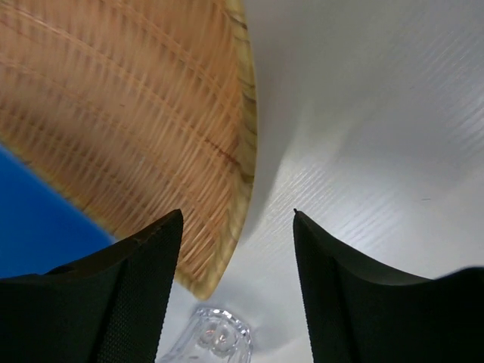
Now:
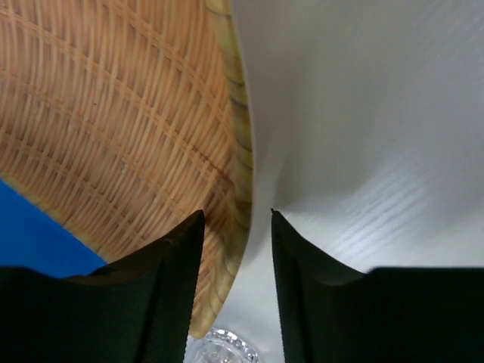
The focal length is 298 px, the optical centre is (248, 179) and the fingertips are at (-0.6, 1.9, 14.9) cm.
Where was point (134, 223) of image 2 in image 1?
[147, 207]
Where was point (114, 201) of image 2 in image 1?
[130, 189]
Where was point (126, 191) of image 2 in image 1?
[142, 180]
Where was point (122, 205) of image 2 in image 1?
[138, 191]
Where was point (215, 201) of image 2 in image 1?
[222, 181]
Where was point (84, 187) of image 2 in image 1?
[104, 177]
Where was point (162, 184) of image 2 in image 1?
[176, 172]
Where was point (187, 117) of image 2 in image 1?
[203, 115]
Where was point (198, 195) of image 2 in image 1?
[207, 178]
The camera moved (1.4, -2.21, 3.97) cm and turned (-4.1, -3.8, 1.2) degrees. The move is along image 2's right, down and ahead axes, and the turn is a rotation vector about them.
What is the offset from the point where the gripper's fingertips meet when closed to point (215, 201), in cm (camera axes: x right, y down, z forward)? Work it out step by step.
Same point in image 1: (222, 181)
Lens distortion: small
With the camera's turn undone = (222, 181) rotated by (4.1, 3.8, -1.2) degrees = (242, 160)
Shift in y = 160 - 201 = -41 px
Pixels from centre = 160 - 179 = -19 px
Depth = (focal length × move down - pixels from centre × move ahead) / shift = (298 × (-2.21) - (-19) × 3.97) / (-41) = (-658.58 - (-75.43)) / (-41) = -583.15 / (-41) = 14.2 cm
Right of the camera = (x - centre x) × depth / focal length = (215 - 248) × 14.2 / 298 = -1.6 cm
Down from the camera = (y - centre y) × depth / focal length = (201 - 179) × 14.2 / 298 = 1.0 cm
From the fingertips = (right, down, depth) - fingertips = (-1.6, 1.0, 14.2) - (-0.6, 1.9, 14.9) = (-1.0, -0.9, -0.7) cm
Between the fingers? maybe
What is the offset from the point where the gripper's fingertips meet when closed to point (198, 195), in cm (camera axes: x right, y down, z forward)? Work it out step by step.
Same point in image 1: (207, 178)
Lens distortion: small
With the camera's turn undone = (207, 178) rotated by (4.1, 3.8, -1.2) degrees = (227, 157)
Shift in y = 157 - 195 = -38 px
Pixels from centre = 157 - 179 = -22 px
Depth = (focal length × move down - pixels from centre × move ahead) / shift = (298 × (-2.21) - (-22) × 3.97) / (-38) = (-658.58 - (-87.34)) / (-38) = -571.24 / (-38) = 15.0 cm
Right of the camera = (x - centre x) × depth / focal length = (198 - 248) × 15.0 / 298 = -2.5 cm
Down from the camera = (y - centre y) × depth / focal length = (195 - 179) × 15.0 / 298 = 0.8 cm
From the fingertips = (right, down, depth) - fingertips = (-2.5, 0.8, 15.0) - (-0.6, 1.9, 14.9) = (-1.9, -1.1, 0.1) cm
Between the fingers? maybe
